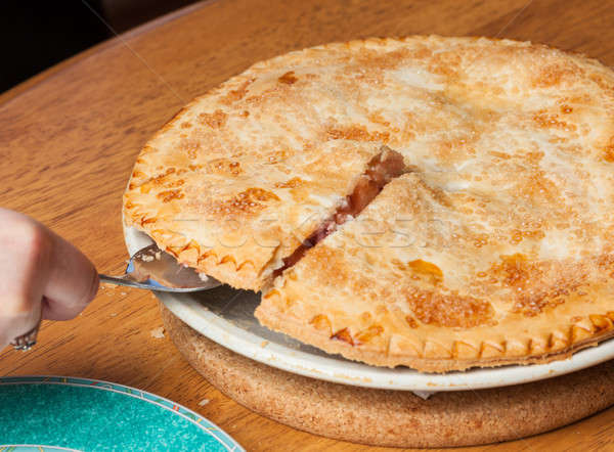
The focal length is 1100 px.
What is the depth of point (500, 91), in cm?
64.5
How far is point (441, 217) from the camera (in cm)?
53.5
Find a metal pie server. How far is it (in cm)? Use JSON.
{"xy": [143, 277], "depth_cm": 53.7}
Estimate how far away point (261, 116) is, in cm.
62.9
